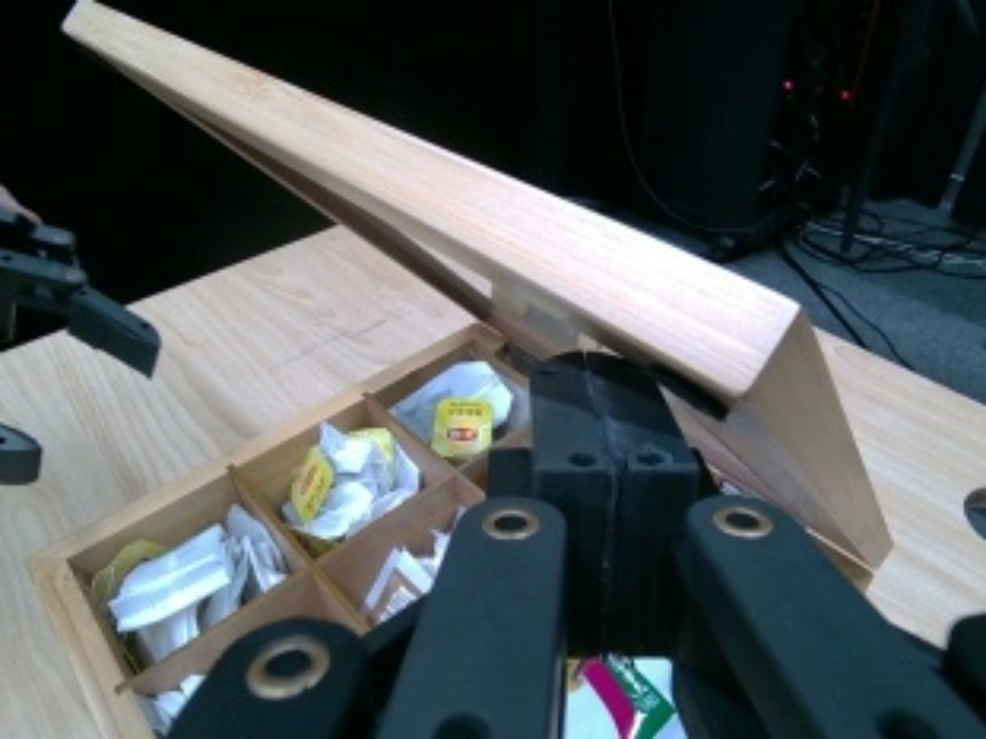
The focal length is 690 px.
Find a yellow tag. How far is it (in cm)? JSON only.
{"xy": [461, 436], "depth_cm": 33.2}
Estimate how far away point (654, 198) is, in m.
1.749
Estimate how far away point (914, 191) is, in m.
2.040
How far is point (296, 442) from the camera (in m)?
0.315
